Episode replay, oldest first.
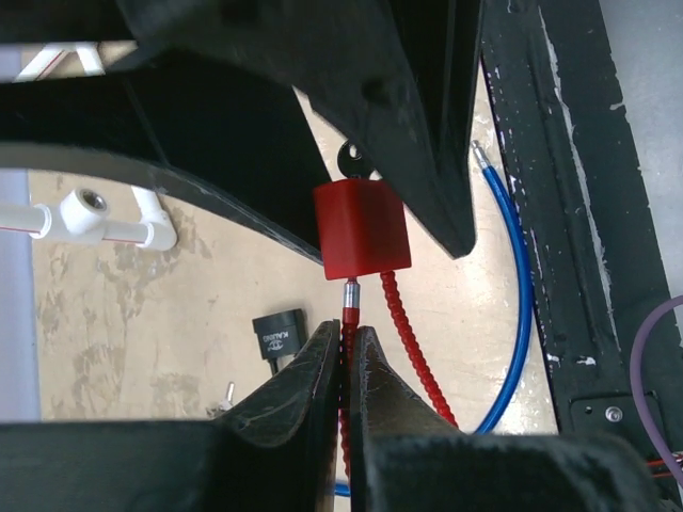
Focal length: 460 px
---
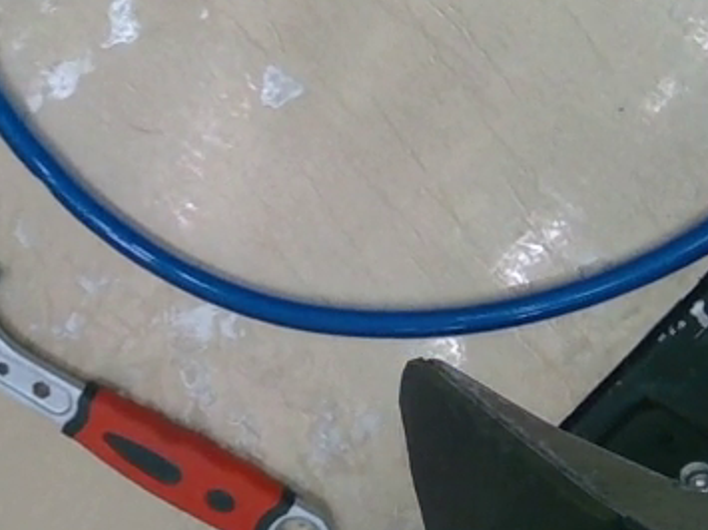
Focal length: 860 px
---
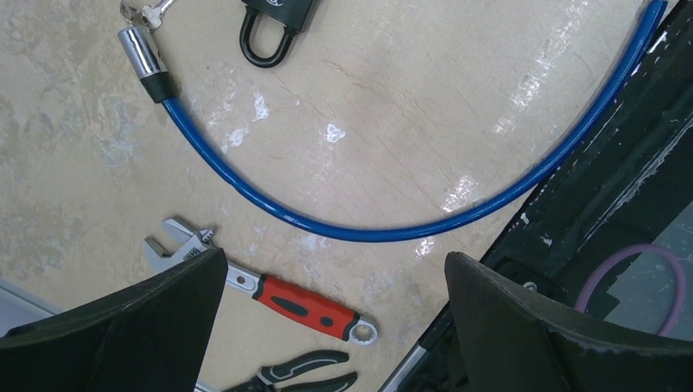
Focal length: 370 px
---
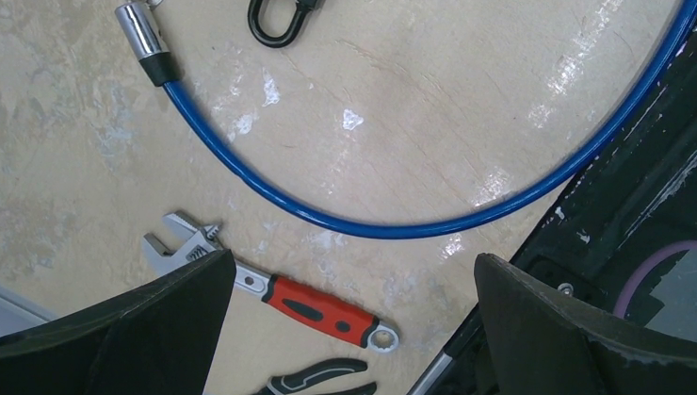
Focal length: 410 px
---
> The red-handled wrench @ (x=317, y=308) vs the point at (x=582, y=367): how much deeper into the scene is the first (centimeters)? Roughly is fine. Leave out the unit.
30
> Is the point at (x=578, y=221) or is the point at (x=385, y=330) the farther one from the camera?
point at (x=385, y=330)
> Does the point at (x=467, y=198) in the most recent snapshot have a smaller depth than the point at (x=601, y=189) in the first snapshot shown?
yes
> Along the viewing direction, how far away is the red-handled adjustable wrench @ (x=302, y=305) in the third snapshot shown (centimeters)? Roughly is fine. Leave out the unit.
37
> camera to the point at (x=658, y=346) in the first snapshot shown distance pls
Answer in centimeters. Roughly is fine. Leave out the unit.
37
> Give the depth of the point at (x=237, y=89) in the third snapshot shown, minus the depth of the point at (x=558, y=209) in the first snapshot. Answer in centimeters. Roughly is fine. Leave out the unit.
-8
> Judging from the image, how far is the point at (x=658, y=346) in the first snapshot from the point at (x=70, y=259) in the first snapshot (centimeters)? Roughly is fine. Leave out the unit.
75
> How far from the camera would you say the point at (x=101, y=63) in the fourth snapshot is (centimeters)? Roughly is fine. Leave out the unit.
35
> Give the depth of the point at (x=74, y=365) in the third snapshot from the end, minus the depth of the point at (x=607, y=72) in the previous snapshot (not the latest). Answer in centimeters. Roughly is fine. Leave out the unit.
10
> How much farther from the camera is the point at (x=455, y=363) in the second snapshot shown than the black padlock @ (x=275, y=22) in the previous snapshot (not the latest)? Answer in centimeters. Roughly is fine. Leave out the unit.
7
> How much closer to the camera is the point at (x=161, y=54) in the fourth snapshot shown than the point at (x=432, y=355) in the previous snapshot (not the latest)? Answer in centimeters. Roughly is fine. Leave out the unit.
5
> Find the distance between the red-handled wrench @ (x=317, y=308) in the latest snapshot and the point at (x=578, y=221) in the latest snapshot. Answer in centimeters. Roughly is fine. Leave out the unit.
24
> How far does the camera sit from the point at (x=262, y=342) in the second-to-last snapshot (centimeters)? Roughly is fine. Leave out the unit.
41
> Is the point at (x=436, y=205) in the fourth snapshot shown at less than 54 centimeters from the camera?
yes
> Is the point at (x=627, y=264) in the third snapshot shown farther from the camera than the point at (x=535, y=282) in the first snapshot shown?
no
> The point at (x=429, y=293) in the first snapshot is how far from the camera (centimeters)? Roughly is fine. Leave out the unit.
46
